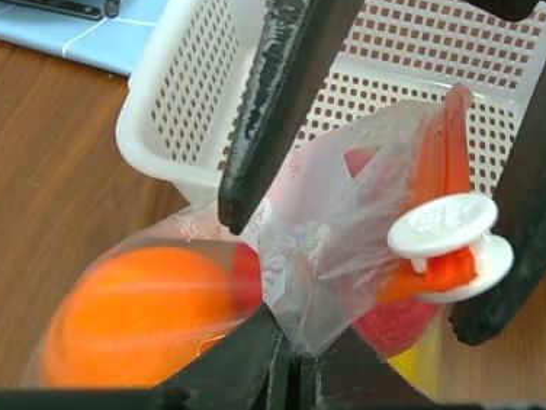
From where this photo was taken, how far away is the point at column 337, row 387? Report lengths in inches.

3.0 in

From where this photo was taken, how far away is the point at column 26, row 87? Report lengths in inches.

20.0 in

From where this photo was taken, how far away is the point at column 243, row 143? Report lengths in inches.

3.7 in

